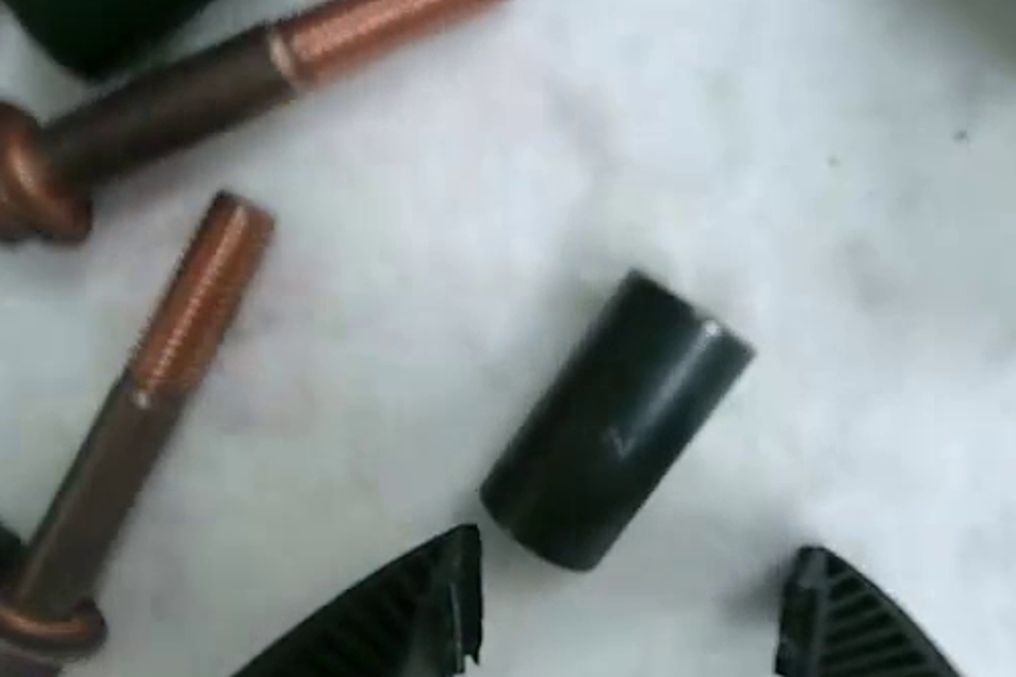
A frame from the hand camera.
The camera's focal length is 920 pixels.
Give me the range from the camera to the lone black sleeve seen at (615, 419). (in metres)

Estimated at 0.117 m.

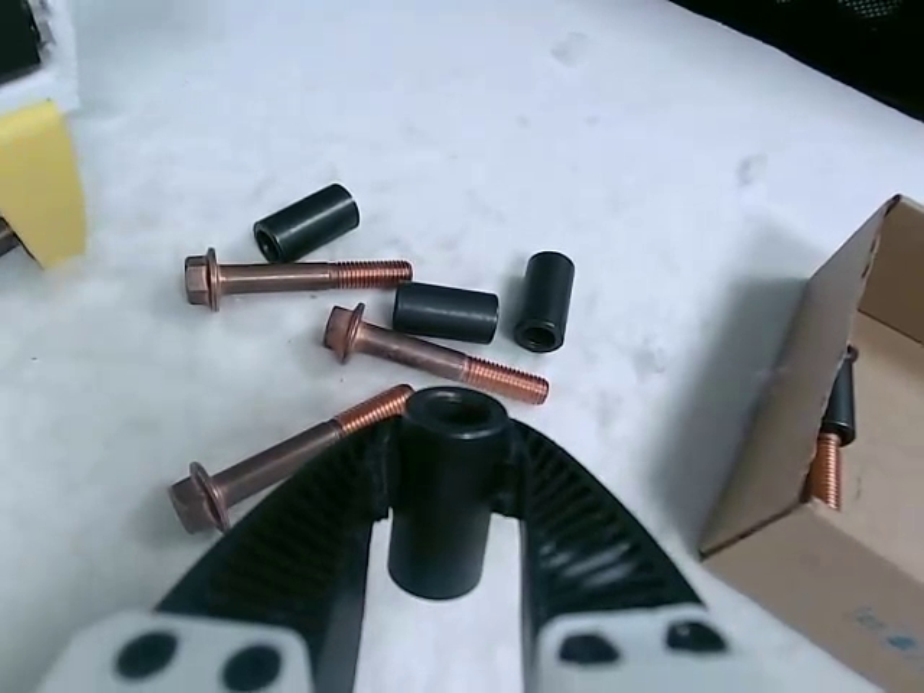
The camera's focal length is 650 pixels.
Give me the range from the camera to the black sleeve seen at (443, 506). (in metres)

Estimated at 0.122 m.

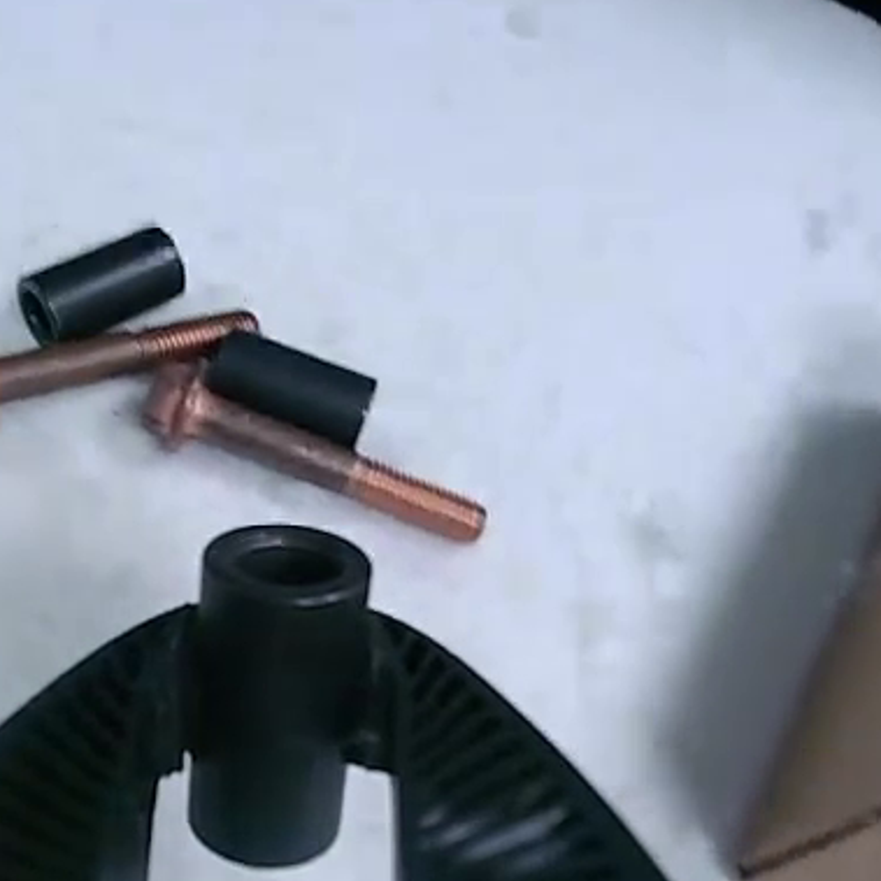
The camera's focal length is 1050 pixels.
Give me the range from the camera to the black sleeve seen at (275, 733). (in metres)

Estimated at 0.119 m.

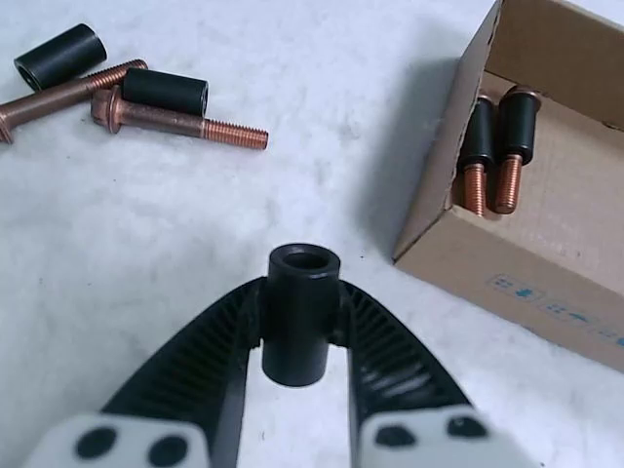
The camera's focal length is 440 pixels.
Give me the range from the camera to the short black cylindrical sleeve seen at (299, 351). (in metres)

Estimated at 0.123 m.

